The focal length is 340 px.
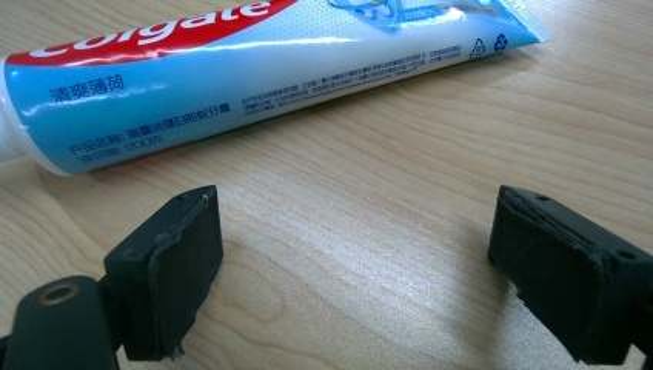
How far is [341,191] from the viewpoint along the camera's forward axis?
0.113 metres

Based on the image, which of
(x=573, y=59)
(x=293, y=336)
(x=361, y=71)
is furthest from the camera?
(x=573, y=59)

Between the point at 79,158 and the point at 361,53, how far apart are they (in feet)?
0.308

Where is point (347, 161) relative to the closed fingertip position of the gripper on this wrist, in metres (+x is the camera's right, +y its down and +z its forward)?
(-0.001, -0.015, 0.007)

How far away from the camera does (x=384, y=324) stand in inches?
3.69

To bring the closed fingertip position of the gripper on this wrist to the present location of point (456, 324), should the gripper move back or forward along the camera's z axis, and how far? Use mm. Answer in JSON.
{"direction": "back", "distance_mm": 19}

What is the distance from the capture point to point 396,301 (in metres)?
0.097

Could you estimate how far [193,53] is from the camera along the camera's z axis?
0.099 m

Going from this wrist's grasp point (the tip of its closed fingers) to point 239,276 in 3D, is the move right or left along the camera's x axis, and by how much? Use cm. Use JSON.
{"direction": "left", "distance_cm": 3.5}

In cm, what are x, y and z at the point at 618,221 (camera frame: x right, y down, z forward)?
(9.5, 1.2, 10.8)

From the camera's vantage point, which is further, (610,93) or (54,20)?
(54,20)

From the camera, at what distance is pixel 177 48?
0.322ft

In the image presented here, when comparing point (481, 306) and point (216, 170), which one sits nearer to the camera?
point (481, 306)

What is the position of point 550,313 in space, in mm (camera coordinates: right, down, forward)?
(44, 25, 65)

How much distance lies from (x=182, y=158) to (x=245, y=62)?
0.042m

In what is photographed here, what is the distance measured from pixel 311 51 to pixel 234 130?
41mm

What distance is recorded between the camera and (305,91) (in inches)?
4.48

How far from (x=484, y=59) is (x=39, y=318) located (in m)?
0.163

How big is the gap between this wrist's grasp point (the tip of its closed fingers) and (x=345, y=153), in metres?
0.020

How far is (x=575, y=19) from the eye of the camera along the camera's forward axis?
154 mm

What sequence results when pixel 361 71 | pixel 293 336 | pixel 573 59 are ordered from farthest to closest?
pixel 573 59 > pixel 361 71 > pixel 293 336

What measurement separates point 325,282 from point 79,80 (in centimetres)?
8.9

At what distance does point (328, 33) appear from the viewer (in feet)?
0.365

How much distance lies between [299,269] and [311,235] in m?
0.011

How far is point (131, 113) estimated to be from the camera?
9.6 cm

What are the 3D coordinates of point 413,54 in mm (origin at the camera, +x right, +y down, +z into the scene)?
(32, -47, 121)

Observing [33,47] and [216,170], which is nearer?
[216,170]
